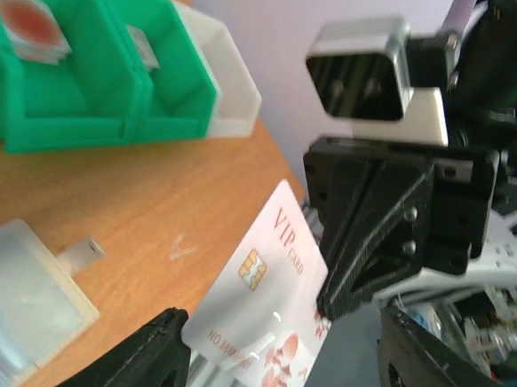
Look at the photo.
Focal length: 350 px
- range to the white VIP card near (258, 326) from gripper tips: 0.7in
